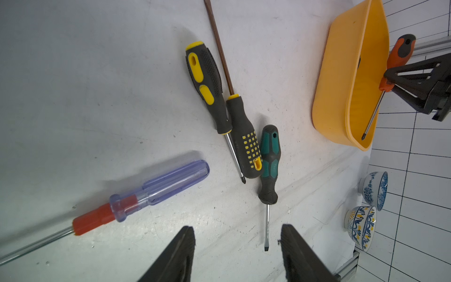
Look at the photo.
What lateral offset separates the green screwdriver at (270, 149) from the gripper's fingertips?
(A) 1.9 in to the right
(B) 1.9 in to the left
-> (A) 1.9 in to the right
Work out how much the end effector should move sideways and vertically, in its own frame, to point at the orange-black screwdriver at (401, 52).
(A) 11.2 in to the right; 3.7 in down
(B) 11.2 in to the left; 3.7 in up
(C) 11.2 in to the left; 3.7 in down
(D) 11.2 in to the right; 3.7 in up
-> (D) 11.2 in to the right; 3.7 in up
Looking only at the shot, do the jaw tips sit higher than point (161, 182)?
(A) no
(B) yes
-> (A) no
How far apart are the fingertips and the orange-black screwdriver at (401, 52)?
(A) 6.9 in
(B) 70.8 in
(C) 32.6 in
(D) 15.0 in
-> (D) 15.0 in
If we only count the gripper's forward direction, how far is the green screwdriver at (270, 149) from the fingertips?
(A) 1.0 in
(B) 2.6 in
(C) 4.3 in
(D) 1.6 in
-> (C) 4.3 in
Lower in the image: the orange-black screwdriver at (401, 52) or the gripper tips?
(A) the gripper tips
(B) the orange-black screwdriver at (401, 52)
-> (A) the gripper tips
